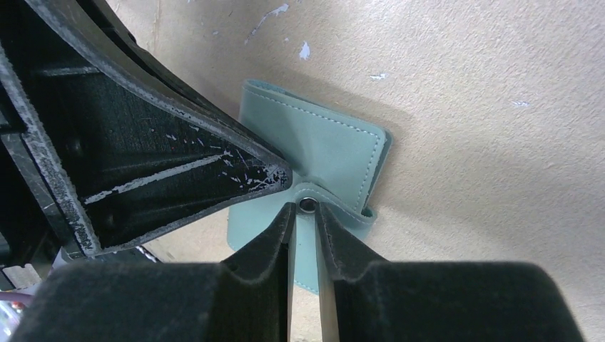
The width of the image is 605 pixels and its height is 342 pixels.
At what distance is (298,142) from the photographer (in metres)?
0.145

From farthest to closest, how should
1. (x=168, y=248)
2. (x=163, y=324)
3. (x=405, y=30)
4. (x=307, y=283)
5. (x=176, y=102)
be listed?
1. (x=168, y=248)
2. (x=307, y=283)
3. (x=405, y=30)
4. (x=176, y=102)
5. (x=163, y=324)

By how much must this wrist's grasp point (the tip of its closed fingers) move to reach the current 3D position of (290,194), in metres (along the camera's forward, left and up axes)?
(0.009, 0.007, 0.006)

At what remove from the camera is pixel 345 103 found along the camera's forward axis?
0.145 meters

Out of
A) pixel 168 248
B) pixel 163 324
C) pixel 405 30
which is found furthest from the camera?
pixel 168 248

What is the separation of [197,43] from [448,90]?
0.433 feet

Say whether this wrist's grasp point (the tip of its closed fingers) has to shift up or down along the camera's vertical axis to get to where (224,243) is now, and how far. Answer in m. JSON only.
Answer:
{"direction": "down", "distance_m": 0.035}

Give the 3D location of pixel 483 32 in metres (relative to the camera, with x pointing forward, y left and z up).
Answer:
(0.111, -0.063, 0.052)

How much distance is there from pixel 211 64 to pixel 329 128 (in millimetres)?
83

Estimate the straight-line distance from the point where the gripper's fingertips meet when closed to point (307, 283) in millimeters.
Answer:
59

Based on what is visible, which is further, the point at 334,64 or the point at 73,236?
the point at 334,64

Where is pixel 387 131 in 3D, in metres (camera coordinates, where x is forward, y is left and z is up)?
(0.139, -0.036, 0.020)

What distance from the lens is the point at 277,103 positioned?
14.3 cm

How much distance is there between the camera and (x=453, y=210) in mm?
142

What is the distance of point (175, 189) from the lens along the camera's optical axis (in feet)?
0.395

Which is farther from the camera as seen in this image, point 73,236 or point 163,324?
point 73,236

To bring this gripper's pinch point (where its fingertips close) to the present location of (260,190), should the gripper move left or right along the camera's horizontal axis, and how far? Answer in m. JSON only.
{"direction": "left", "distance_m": 0.019}

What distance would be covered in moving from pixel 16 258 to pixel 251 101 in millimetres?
103

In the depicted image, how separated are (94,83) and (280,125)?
0.246ft

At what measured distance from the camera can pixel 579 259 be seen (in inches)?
4.97

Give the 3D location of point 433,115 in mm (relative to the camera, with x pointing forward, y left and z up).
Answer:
(130, -53, 26)

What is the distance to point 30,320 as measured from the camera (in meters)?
0.030

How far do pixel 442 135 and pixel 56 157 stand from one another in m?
0.137

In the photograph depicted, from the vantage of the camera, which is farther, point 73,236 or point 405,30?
point 405,30

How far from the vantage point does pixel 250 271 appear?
0.071 m

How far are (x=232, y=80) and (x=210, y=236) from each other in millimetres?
123

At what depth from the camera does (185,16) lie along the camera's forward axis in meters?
0.166
